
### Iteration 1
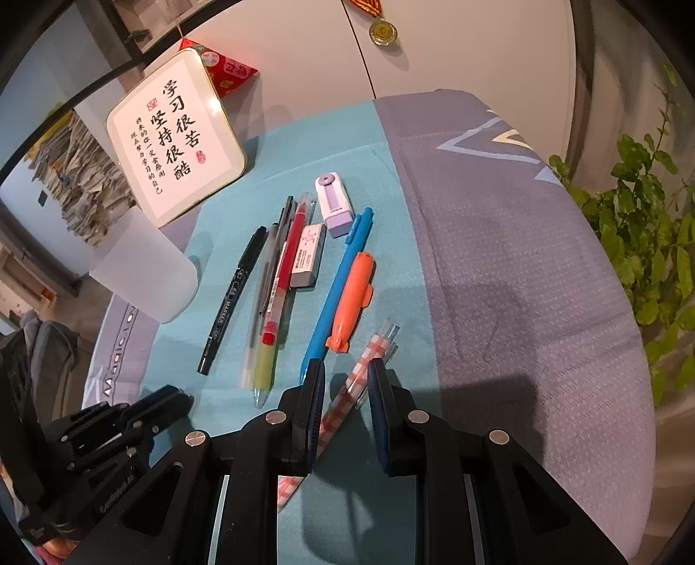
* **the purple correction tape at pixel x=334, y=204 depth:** 0.205 m
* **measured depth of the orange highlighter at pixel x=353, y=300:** 0.160 m
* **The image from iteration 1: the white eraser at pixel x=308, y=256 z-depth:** 0.189 m

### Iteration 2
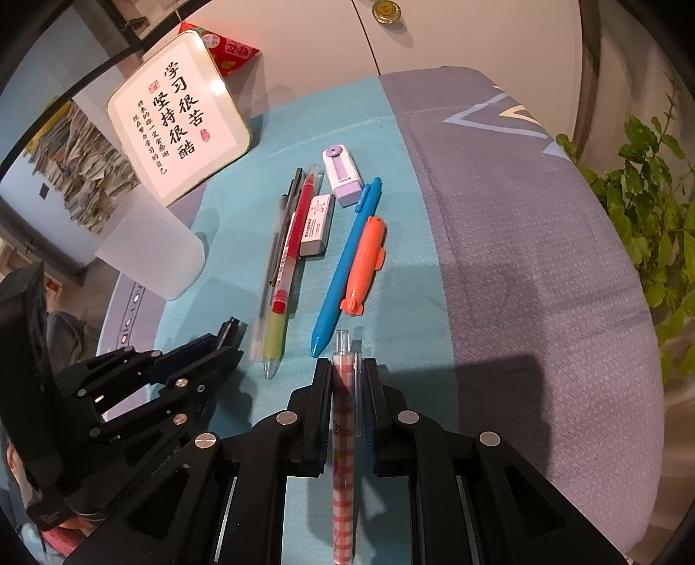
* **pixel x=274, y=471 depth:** 0.056 m
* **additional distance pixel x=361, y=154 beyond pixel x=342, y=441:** 0.117 m
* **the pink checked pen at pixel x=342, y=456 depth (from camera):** 0.105 m

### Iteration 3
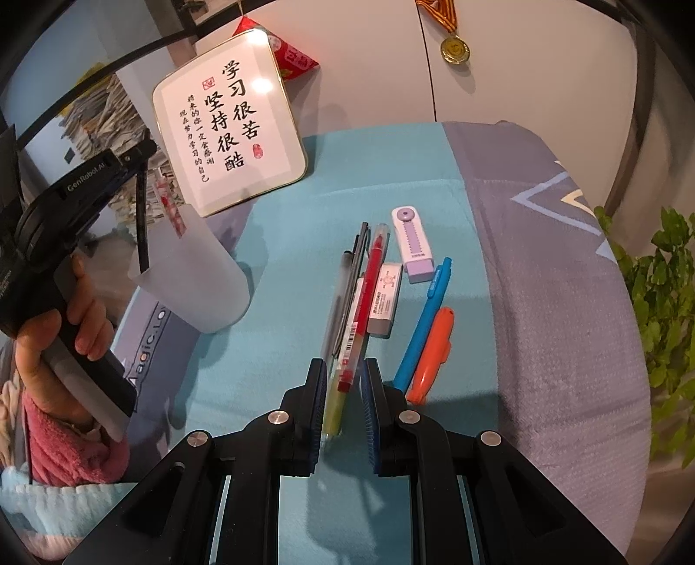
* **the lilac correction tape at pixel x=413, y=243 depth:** 0.203 m
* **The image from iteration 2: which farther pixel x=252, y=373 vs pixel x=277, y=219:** pixel x=277, y=219

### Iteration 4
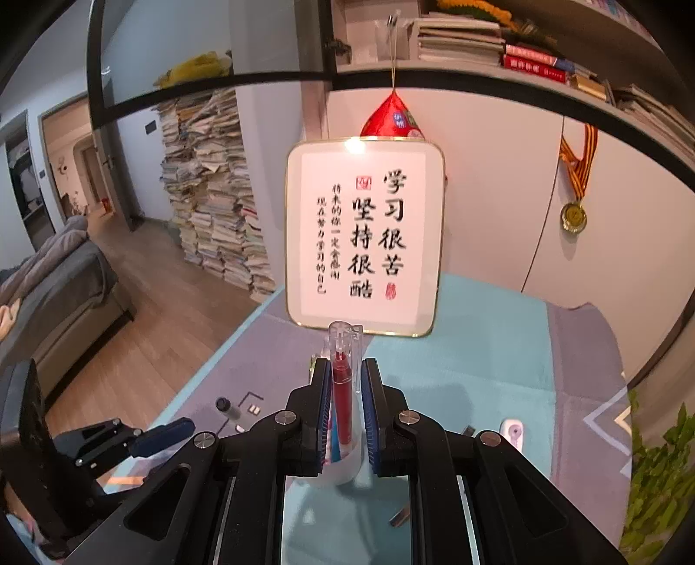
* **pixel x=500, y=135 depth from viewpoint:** 0.379 m
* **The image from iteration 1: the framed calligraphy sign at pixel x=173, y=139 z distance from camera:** 0.272 m
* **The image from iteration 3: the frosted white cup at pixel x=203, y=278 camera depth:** 0.178 m
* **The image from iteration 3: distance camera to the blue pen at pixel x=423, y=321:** 0.173 m
